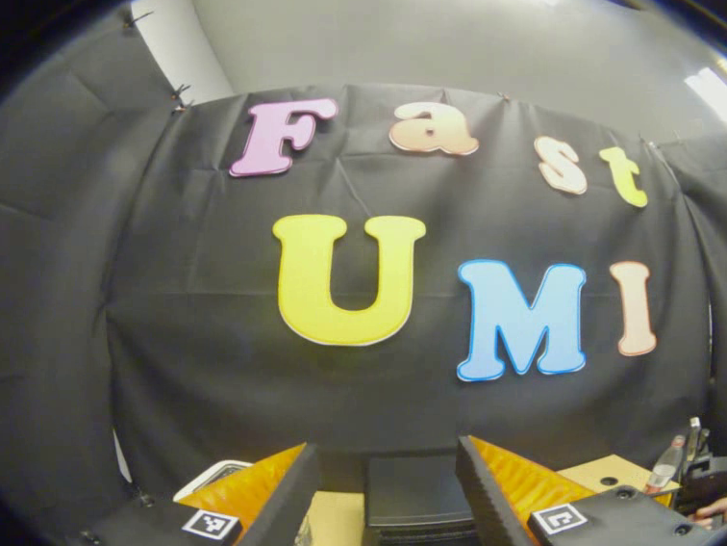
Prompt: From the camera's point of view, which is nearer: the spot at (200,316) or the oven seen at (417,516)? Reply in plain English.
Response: I'd say the oven seen at (417,516).

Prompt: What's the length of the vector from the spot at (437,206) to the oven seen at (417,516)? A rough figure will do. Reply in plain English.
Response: approx 74 cm

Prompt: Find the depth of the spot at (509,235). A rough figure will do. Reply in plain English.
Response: The spot at (509,235) sits about 73 cm away.

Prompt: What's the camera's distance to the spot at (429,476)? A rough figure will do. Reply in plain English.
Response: 42 cm, roughly.

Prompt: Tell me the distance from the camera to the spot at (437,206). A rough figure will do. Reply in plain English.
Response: Looks like 75 cm.

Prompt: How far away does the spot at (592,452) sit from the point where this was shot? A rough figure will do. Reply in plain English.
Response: Estimated at 57 cm.

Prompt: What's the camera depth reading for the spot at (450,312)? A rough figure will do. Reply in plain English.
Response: Its depth is about 68 cm.

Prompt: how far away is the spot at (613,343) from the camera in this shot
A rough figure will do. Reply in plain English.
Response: I'd estimate 63 cm.

